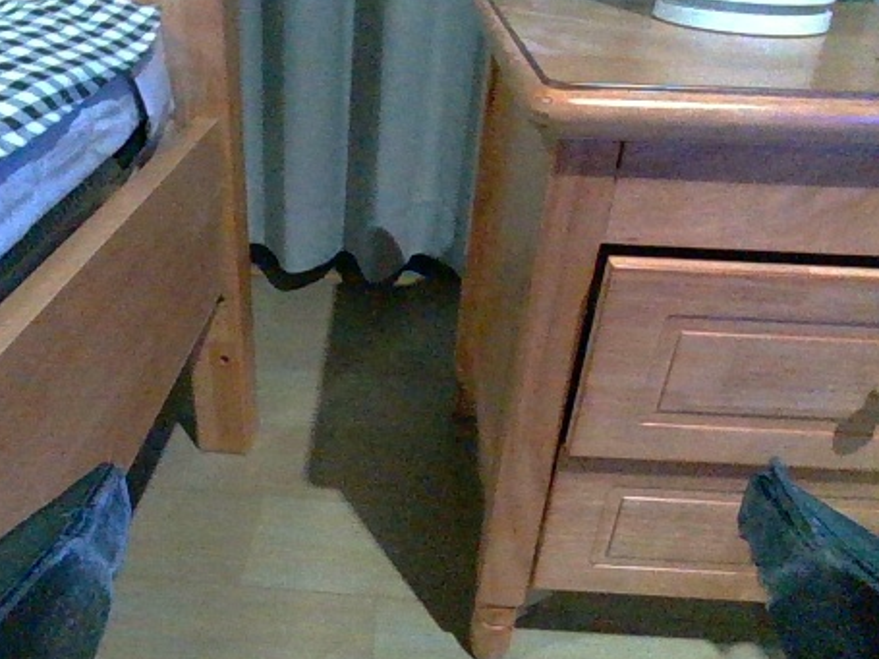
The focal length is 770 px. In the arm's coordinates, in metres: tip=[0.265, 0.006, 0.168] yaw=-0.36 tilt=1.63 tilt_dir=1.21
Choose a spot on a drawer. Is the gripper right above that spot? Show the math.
Drawer: pixel (833, 368)
Spot straight below the gripper: below the picture
Offset right in the picture ≈ 0.278 m
Offset up in the picture ≈ 0.317 m
Picture right, in the arm's axes = (cos(yaw), sin(yaw)) = (cos(-0.36), sin(-0.36)) = (0.936, -0.352)
Picture up, in the arm's axes = (-sin(yaw), cos(yaw)) = (0.352, 0.936)
Move = offset right * picture right + offset up * picture up = 0.278 * (0.936, -0.352) + 0.317 * (0.352, 0.936) = (0.372, 0.199) m
Target = tip + move = (0.265, 0.006) + (0.372, 0.199) = (0.637, 0.205) m
Length of the move = sqrt(0.372^2 + 0.199^2) = 0.422 m
Lined up (within 0.02 m)? 0.422 >= 0.02, so no
